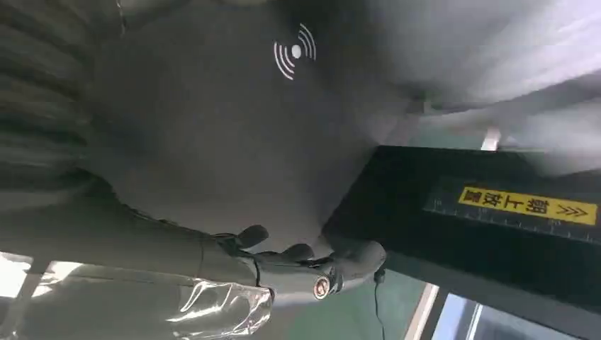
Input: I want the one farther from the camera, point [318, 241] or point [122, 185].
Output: point [318, 241]
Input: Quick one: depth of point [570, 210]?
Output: about 0.21m
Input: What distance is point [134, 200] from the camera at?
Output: about 0.20m
